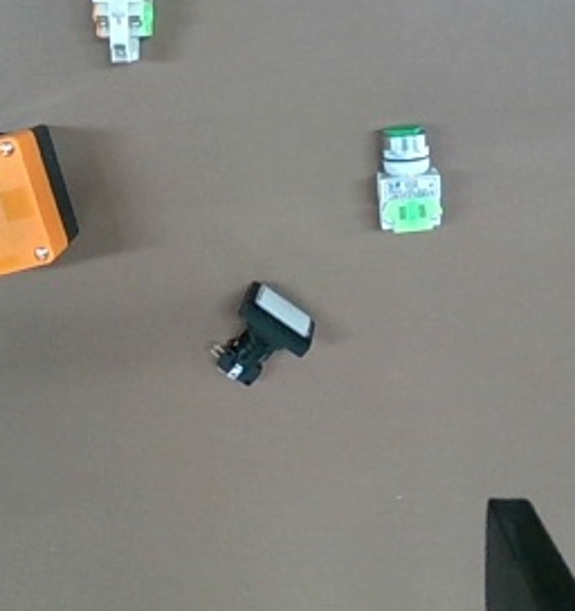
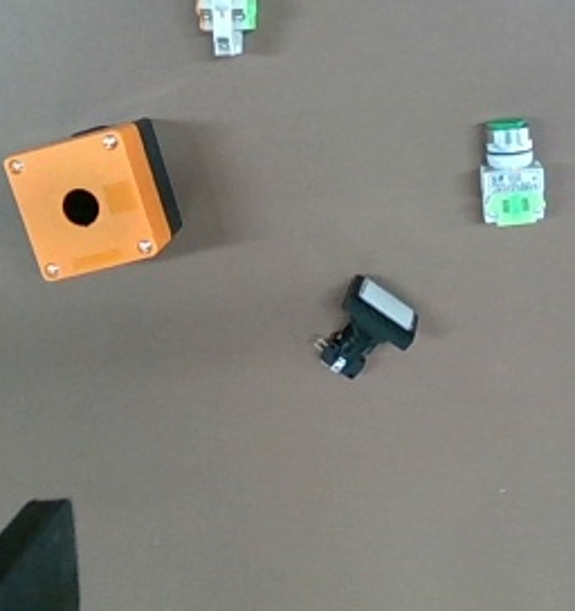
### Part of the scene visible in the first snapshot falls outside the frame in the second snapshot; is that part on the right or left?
right

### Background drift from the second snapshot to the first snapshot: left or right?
left

